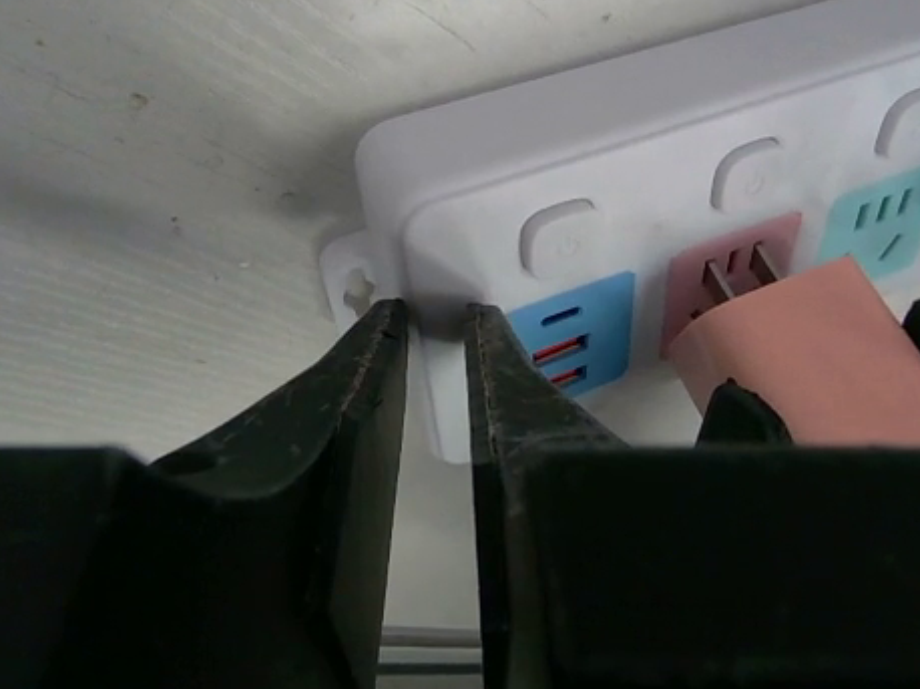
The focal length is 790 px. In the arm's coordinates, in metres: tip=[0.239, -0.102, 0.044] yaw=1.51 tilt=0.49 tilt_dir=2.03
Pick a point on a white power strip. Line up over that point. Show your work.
White power strip: at (812, 133)
Where the gripper would land: (436, 320)
Gap right in the image ≈ 0.081 m
Gap up in the image ≈ 0.023 m
Image right, in the arm's axes = (cos(yaw), sin(yaw)) = (cos(1.51), sin(1.51)) = (0.061, 0.998)
Image up, in the arm's axes = (-sin(yaw), cos(yaw)) = (-0.998, 0.061)
Move = gap right · image right + gap up · image up = 0.081 · (0.061, 0.998) + 0.023 · (-0.998, 0.061) = (-0.018, 0.082) m
Target = tip + move = (0.239, -0.102) + (-0.018, 0.082) = (0.221, -0.020) m
Length of the move = √((-0.018)² + 0.082²) = 0.084 m
Already lined up (within 0.02 m)? 0.084 ≥ 0.02, so no
